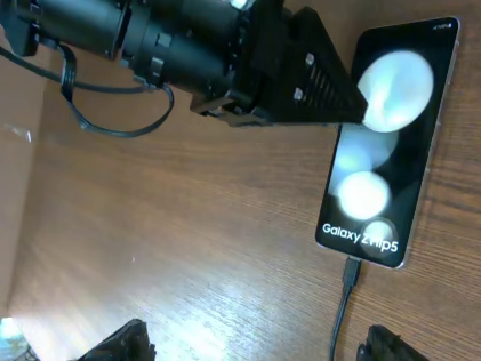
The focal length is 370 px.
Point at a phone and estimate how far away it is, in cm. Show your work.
Position in the image: (406, 51)
Opposite edges: (356, 257), (413, 23)
Size in pixels = √((413 − 356)² + (257 − 23)²) = 241 px
Real size ≈ 16.6 cm
Depth = focal length × real size / size in pixels = 370 × 16.6 / 241 = 25.5 cm
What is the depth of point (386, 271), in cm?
25.2
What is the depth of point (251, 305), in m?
0.329
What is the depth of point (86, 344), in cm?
53.3
